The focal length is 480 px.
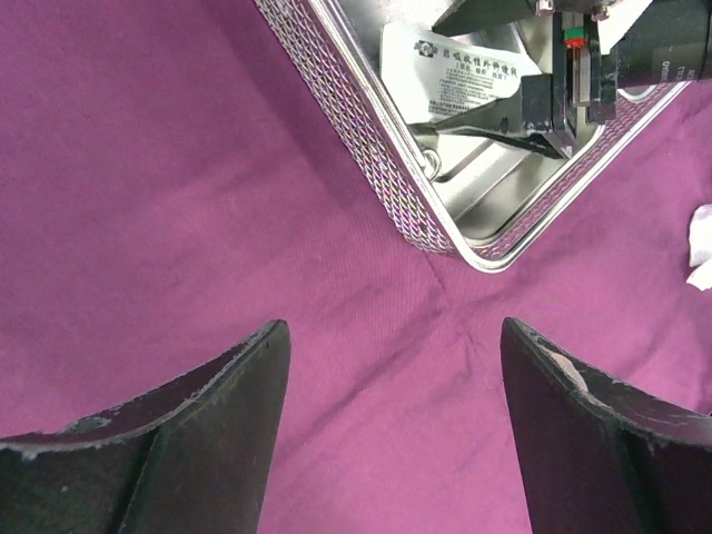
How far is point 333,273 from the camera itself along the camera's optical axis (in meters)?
0.287

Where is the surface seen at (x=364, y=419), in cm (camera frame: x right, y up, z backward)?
(0.6, -9.7, -30.6)

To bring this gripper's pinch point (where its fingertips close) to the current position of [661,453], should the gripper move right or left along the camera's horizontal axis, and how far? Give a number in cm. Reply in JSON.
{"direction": "right", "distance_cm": 2.5}

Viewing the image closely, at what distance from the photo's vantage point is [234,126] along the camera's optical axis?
25.6 cm

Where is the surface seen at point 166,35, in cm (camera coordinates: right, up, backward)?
(-9.0, 11.1, -23.8)

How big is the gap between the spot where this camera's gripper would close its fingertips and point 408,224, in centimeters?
13.5

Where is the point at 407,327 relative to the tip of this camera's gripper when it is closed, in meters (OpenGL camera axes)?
(0.022, -0.021, -0.165)

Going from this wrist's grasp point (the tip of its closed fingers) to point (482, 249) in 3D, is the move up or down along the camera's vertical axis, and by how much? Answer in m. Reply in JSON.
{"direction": "up", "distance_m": 0.029}

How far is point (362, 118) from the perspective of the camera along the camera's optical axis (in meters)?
0.233

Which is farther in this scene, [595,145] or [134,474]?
[595,145]

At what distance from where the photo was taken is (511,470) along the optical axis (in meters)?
0.368

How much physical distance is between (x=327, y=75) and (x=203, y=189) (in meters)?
0.085

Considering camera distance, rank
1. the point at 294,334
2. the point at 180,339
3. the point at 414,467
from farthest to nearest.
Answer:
the point at 414,467
the point at 294,334
the point at 180,339

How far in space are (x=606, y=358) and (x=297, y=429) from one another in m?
0.284

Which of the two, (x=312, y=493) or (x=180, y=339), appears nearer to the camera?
(x=180, y=339)

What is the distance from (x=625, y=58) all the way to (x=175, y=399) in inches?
8.23

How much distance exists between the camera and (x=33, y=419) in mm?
231

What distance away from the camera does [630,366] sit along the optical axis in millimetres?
424

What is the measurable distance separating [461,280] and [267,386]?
0.741 feet

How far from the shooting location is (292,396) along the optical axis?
0.931 ft

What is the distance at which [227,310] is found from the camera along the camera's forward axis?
26.4 centimetres

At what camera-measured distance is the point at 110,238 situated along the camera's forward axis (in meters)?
0.237

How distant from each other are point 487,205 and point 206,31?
0.650 feet

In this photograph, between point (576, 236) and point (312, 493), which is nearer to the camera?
point (312, 493)

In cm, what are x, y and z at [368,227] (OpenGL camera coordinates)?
(0.8, 2.4, -29.5)

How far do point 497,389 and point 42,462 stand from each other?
342mm

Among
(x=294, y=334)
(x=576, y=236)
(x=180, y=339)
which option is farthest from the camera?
(x=576, y=236)
